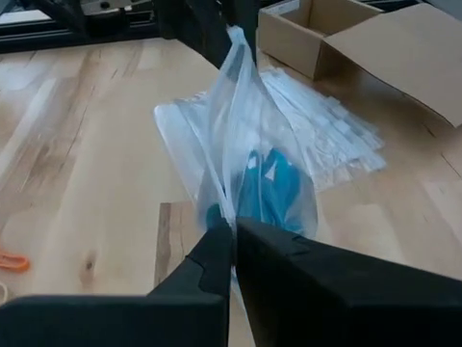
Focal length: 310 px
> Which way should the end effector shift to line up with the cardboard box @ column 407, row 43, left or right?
Right, I think.
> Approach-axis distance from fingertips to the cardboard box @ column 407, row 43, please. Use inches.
10.0 in in the pointing direction.
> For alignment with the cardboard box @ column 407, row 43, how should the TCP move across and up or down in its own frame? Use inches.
Shift 8.0 in to the right and 2.8 in up.
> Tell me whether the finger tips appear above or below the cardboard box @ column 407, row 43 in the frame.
In the frame, the finger tips are below the cardboard box @ column 407, row 43.
